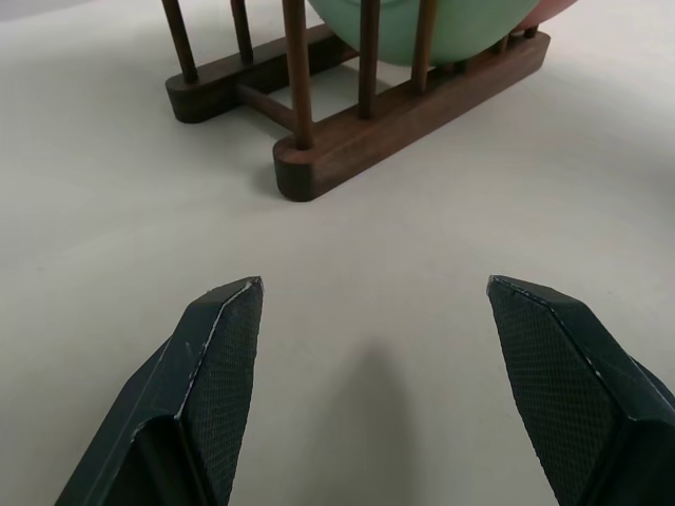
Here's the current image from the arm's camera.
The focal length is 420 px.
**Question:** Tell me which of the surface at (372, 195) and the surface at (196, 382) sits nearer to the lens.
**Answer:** The surface at (196, 382)

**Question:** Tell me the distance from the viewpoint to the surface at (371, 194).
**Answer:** 191 millimeters

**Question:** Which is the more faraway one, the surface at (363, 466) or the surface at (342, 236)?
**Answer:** The surface at (342, 236)

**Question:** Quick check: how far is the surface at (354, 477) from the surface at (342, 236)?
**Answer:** 93 millimeters

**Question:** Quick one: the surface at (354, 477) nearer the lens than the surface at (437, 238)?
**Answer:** Yep

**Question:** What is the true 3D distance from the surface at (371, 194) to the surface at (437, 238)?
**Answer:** 39 millimeters

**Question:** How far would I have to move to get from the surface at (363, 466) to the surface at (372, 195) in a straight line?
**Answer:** 118 millimeters

